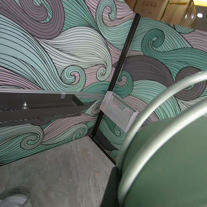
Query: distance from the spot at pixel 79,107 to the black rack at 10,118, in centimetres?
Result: 26.4 cm
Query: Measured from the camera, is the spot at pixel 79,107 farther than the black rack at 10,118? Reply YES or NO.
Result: YES
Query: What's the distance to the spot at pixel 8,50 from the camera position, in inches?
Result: 19.0 in
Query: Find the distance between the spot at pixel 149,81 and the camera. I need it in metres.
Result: 0.739 m
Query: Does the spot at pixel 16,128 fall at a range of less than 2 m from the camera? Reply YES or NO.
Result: YES
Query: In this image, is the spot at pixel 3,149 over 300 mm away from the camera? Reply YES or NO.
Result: YES
